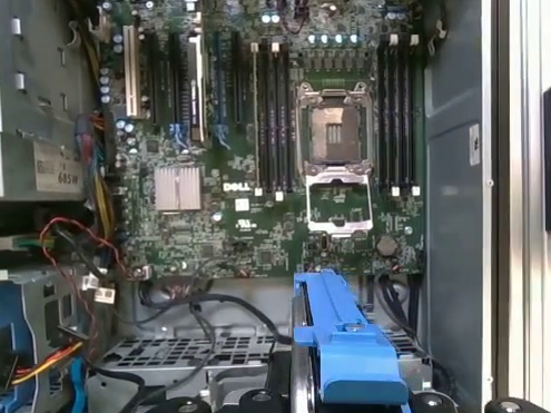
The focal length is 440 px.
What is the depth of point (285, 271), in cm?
45.9
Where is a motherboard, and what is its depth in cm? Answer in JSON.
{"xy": [263, 101], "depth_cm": 44.0}
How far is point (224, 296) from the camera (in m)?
0.46
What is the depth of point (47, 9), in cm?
35.6
